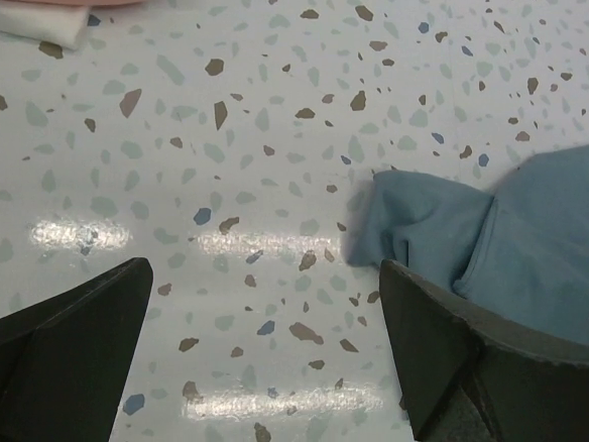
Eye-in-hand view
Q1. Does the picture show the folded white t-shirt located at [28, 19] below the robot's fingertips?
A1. no

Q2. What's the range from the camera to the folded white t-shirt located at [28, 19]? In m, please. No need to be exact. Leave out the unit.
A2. 0.29

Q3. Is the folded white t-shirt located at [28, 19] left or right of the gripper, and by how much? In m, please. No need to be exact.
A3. 0.19 to the left

